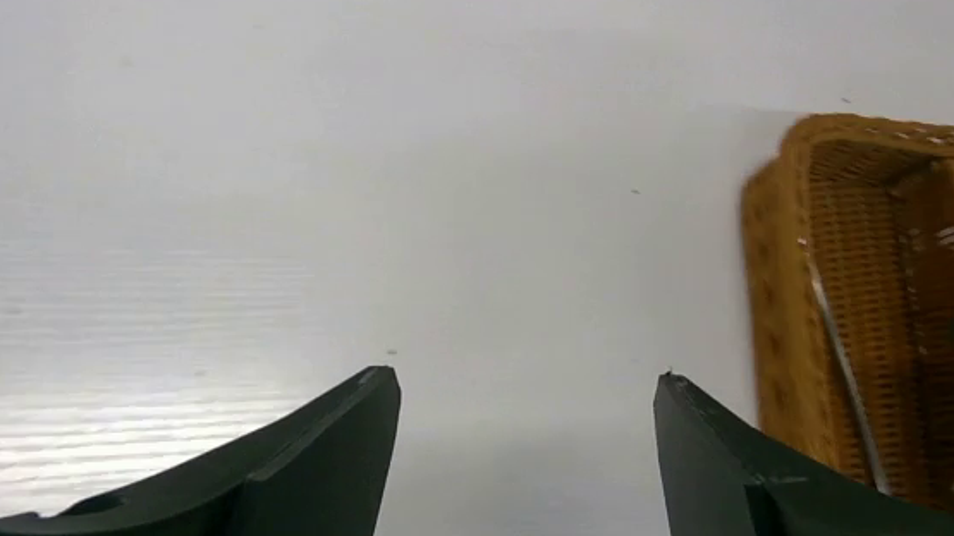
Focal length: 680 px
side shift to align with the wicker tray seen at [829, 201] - 181 millimeters to the right
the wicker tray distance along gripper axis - 242 millimeters
